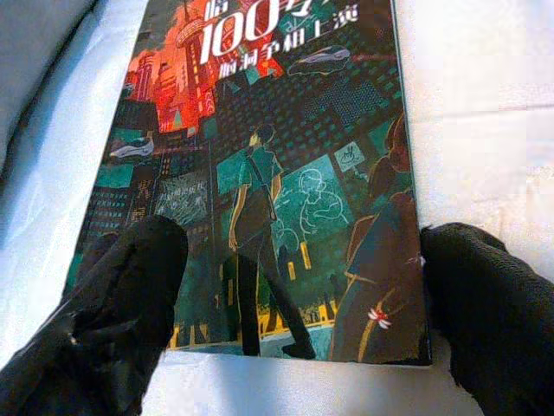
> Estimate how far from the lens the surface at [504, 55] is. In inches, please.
It's about 4.6 inches away.
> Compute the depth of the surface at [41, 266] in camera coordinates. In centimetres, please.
It's roughly 19.1 centimetres from the lens.
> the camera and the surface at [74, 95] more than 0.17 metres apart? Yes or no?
yes
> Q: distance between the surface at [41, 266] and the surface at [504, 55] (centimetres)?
About 23.4 centimetres, straight-line.
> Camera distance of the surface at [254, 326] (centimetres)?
Close to 10.6 centimetres.
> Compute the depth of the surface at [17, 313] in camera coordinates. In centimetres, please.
Roughly 18.8 centimetres.
